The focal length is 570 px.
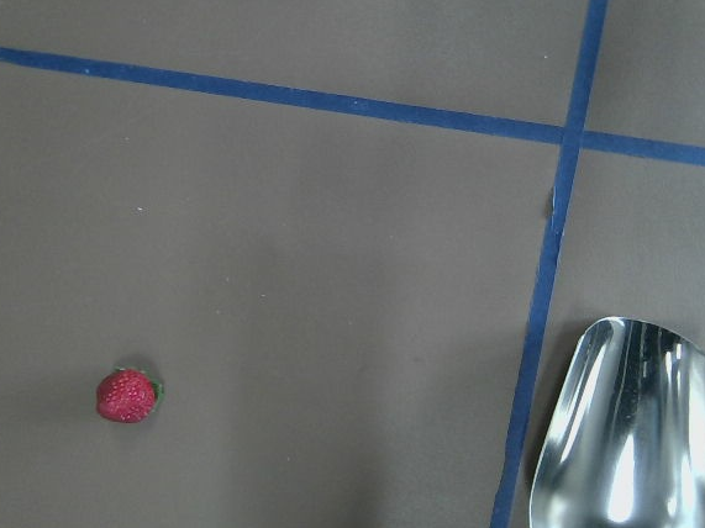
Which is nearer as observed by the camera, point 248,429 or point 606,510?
point 606,510

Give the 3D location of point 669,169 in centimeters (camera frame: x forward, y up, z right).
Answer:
(30.7, 5.1, 17.1)

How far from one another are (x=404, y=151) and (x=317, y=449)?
0.179m

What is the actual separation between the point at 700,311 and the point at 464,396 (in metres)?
0.136

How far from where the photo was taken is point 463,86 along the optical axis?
319 millimetres

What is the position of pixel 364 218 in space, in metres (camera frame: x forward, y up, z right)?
(0.326, 0.026, 0.007)

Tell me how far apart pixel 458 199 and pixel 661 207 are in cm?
10.9

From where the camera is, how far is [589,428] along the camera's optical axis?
0.301 m

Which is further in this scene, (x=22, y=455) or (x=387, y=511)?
(x=22, y=455)

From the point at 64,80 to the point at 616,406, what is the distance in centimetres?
36.6

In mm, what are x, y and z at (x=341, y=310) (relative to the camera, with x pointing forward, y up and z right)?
(329, -27, -6)

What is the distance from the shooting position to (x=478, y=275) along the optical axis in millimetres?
320

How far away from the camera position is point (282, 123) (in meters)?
0.331

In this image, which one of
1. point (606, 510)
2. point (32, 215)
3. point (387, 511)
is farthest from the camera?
point (32, 215)

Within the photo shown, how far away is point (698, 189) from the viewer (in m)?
0.306

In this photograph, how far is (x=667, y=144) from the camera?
307mm

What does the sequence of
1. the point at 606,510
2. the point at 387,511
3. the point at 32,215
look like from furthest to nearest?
1. the point at 32,215
2. the point at 387,511
3. the point at 606,510

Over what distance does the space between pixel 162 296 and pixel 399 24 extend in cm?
20.9

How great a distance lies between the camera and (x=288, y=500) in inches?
13.14

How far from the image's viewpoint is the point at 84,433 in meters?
0.347

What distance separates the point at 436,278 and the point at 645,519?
6.56 inches

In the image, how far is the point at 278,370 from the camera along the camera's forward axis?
333 millimetres
